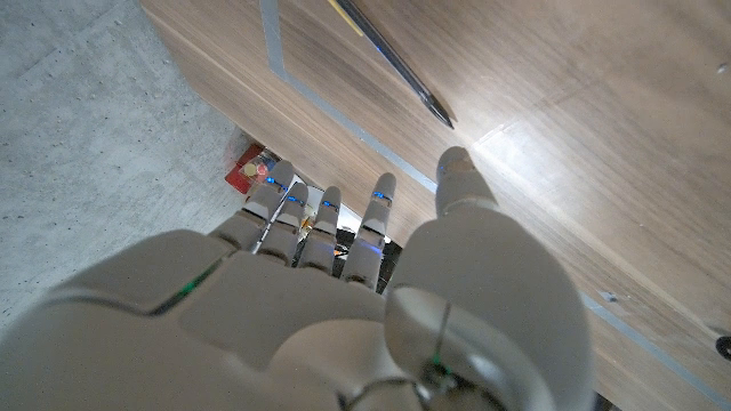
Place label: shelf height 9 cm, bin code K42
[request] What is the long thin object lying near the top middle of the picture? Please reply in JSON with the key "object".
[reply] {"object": "pen"}
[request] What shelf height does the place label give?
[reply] 9 cm
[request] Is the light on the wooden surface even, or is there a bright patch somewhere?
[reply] Uneven, with a bright glare patch
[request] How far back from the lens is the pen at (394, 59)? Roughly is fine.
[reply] 18 cm
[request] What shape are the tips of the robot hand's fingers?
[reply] The fingertips are rounded.
